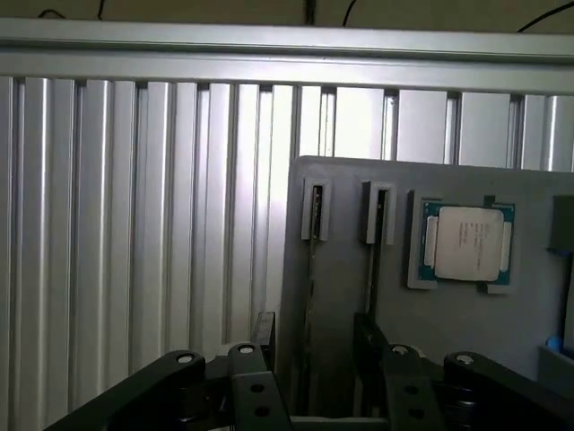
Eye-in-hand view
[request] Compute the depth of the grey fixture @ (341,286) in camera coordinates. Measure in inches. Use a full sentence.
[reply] The range from the camera to the grey fixture @ (341,286) is 8.6 inches.
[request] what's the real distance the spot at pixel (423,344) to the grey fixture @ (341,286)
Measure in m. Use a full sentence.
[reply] Measured point to point, the spot at pixel (423,344) and the grey fixture @ (341,286) are 0.063 meters apart.
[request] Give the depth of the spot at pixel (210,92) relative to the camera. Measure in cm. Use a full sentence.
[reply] In camera coordinates, the spot at pixel (210,92) has a depth of 23.0 centimeters.
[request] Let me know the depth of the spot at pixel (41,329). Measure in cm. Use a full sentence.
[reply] The camera sees the spot at pixel (41,329) at a depth of 23.5 centimeters.
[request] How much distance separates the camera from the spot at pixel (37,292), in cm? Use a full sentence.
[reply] From the viewpoint of this photo, the spot at pixel (37,292) is 23.4 centimeters away.
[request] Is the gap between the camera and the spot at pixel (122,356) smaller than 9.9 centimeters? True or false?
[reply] false
